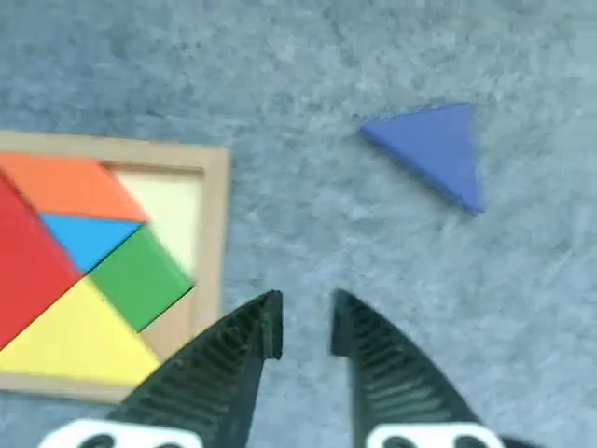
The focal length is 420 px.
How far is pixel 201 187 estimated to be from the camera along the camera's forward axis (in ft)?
0.644

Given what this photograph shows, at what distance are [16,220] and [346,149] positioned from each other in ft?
0.504

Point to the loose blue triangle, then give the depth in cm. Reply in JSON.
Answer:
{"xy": [434, 149], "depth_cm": 18.3}

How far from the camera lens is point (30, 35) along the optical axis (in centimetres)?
19.2

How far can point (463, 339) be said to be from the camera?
20.0 centimetres

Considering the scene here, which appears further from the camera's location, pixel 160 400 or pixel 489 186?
pixel 489 186

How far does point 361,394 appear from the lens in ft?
0.281

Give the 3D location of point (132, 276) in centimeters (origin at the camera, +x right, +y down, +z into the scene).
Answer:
(-8.2, 2.4, 19.5)

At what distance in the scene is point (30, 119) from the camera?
19.6 centimetres

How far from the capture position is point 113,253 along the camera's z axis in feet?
0.635

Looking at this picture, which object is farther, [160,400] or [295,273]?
[295,273]

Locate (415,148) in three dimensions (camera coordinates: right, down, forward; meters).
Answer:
(0.046, -0.033, 0.184)

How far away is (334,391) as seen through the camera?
0.674 ft

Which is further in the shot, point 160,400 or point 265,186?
point 265,186

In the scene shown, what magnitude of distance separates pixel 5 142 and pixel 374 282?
0.180m

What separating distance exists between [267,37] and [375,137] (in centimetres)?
6.6

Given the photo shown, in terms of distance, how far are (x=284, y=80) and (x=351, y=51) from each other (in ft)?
0.105

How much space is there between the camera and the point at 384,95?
0.619 feet
